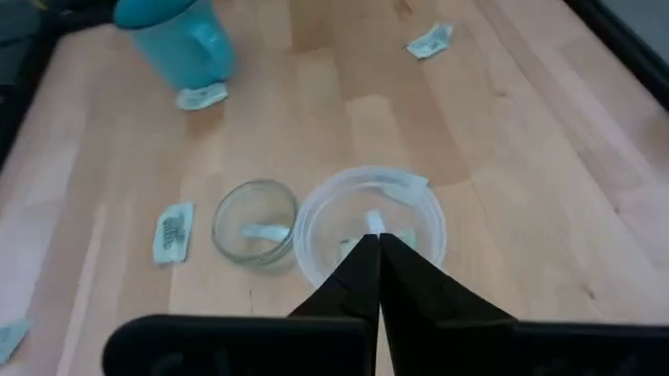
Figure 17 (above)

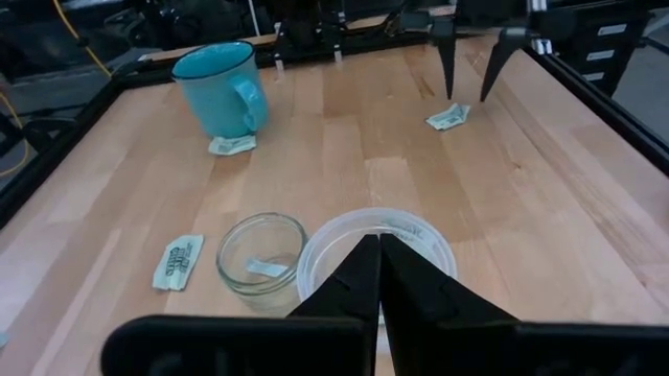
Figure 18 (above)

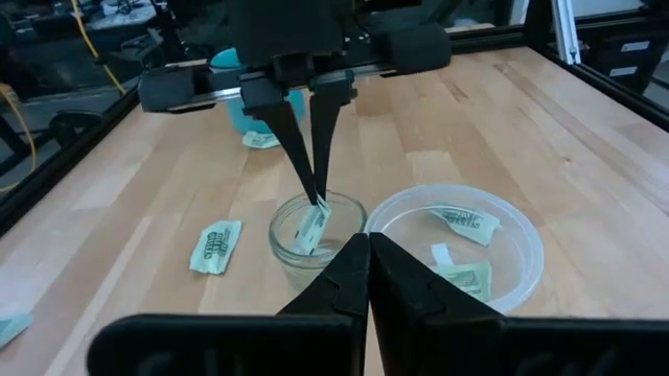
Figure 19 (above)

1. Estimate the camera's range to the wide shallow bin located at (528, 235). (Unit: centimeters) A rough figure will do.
21
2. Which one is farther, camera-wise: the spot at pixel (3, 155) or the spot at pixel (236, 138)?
spot at pixel (3, 155)
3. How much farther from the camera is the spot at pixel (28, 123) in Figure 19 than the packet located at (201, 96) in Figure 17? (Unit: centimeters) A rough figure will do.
204
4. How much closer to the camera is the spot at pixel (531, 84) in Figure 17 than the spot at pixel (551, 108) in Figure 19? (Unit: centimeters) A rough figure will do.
8
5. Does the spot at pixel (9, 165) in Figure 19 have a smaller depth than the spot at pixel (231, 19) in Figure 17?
nope
